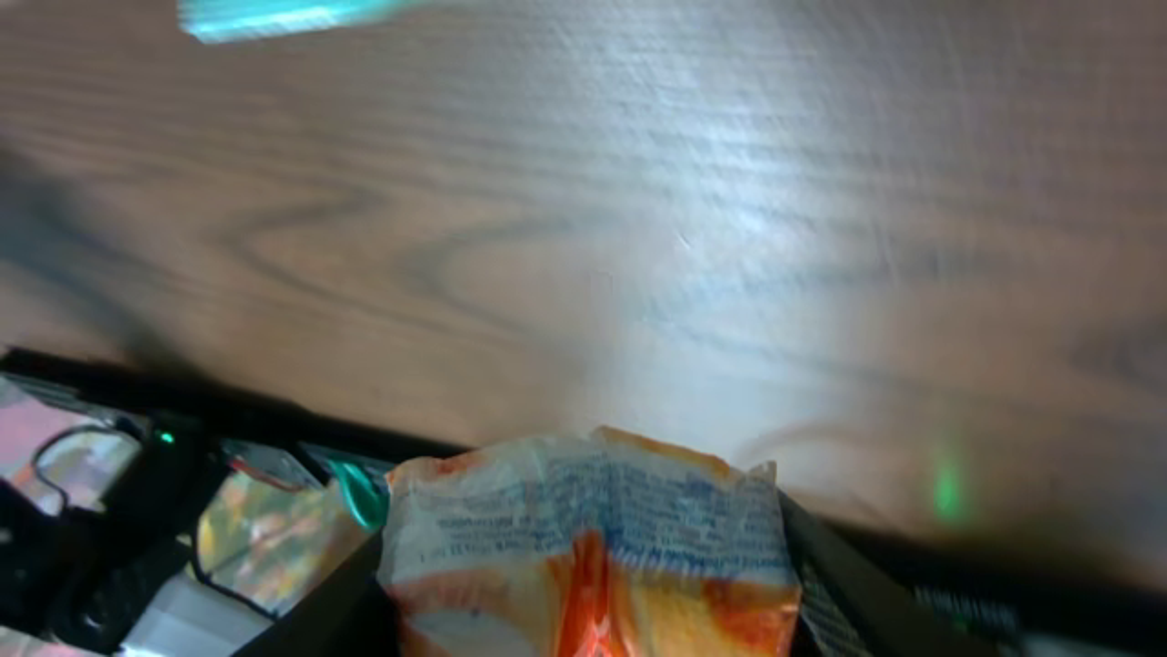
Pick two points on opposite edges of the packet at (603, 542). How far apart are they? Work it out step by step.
Physical size ≈ 5.0 cm
Edge pixels: (383, 542), (784, 542)
Size in pixels = 784 - 383 = 401 px
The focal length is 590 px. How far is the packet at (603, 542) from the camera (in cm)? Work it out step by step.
Depth = focal length · physical size / size in pixels = 590 · 5.0 / 401 = 7.4 cm
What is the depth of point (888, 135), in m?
0.144
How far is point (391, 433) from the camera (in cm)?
39.0
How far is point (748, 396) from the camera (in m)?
0.245
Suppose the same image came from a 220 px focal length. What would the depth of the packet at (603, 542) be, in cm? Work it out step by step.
Depth = focal length · physical size / size in pixels = 220 · 5.0 / 401 = 2.7 cm
